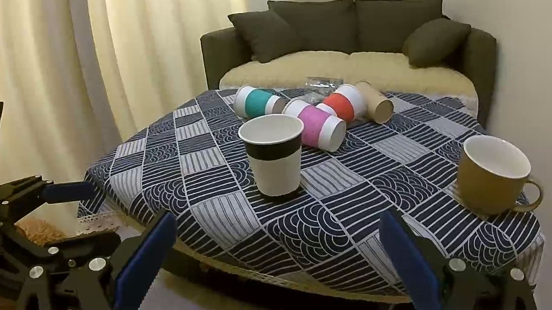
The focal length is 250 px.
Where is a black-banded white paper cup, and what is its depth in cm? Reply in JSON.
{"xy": [273, 138], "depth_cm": 27.8}
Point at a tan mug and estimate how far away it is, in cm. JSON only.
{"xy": [484, 153], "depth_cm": 24.7}
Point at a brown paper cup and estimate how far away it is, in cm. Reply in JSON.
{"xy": [380, 107], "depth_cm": 44.2}
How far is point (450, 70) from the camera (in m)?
0.859
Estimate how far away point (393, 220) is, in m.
0.100
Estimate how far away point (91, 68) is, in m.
0.704
